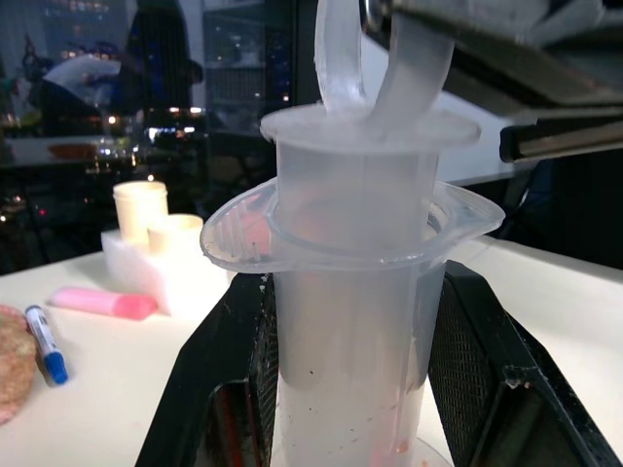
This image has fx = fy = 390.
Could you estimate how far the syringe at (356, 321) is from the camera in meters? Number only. 0.074
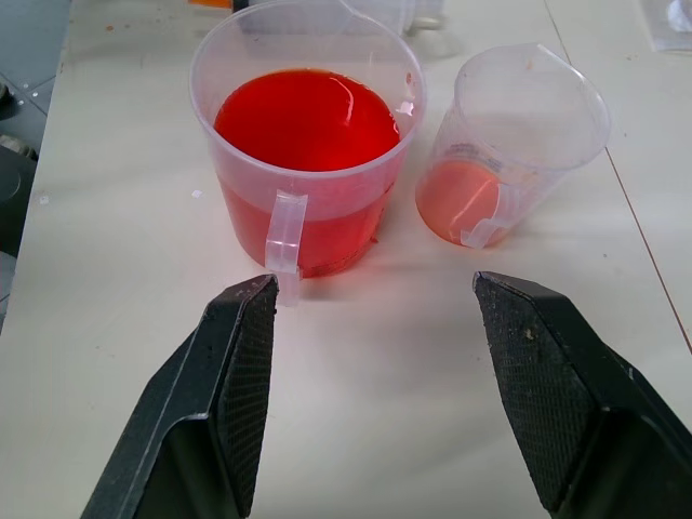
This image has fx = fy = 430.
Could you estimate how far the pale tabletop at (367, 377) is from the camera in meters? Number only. 0.215
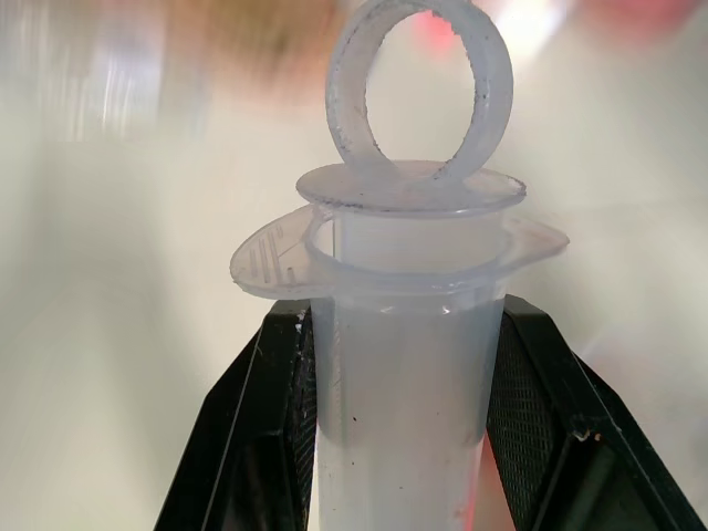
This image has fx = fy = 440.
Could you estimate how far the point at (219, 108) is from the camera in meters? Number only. 0.277
